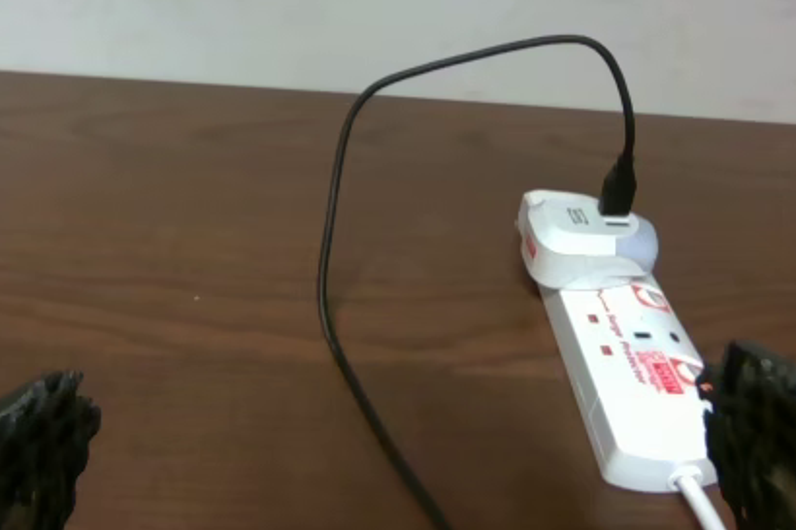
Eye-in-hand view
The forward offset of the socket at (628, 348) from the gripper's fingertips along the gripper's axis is 17.2 cm.
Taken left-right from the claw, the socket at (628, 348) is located 12.0 cm right.
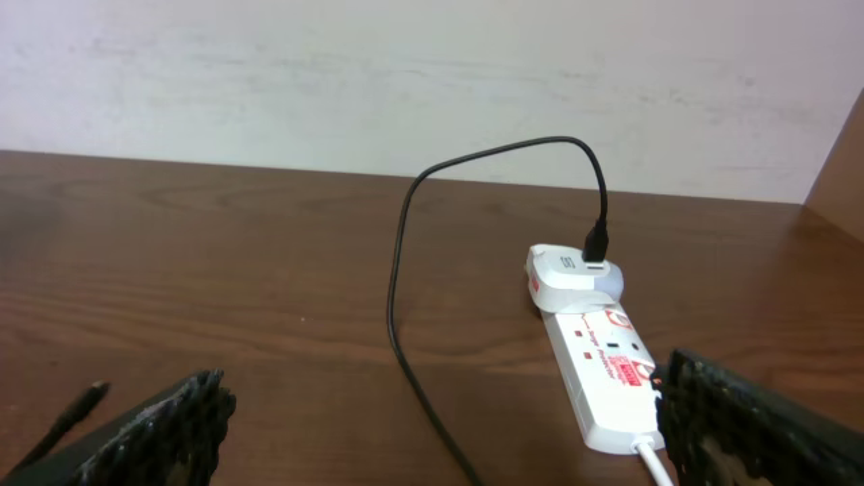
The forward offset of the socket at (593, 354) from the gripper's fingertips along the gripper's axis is 17.2 cm.
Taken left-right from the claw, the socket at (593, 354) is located 11.4 cm right.
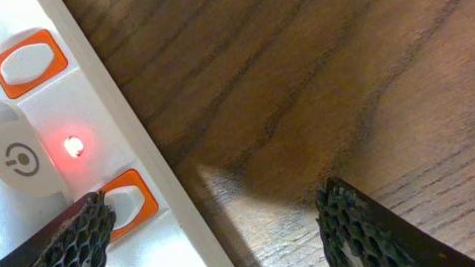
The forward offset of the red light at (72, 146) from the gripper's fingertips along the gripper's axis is 1.6 cm.
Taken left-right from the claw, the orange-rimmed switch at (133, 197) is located 2.1 cm left.
